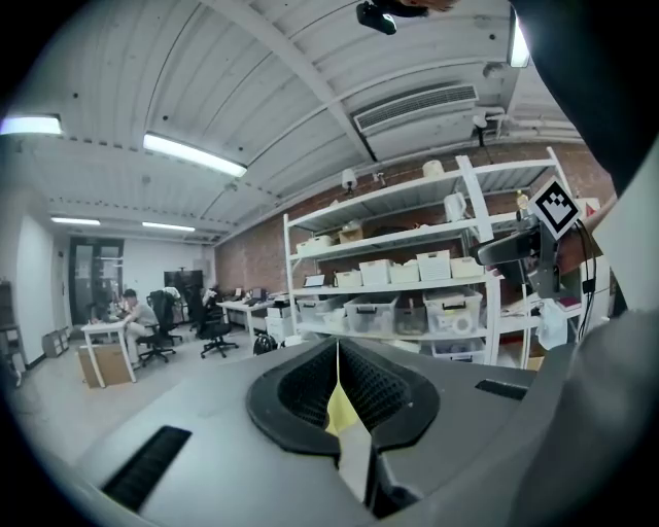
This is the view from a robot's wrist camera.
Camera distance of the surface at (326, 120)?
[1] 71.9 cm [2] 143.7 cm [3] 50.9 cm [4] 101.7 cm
[2] 143.7 cm
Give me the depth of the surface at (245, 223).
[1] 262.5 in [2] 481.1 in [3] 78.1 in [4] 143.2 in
[4] 143.2 in
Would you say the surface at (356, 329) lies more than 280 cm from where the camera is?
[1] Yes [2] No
[2] No
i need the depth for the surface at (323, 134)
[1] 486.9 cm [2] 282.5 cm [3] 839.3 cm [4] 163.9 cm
[4] 163.9 cm
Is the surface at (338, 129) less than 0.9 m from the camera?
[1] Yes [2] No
[2] No
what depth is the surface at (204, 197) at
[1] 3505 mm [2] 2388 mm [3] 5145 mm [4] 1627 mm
[2] 2388 mm
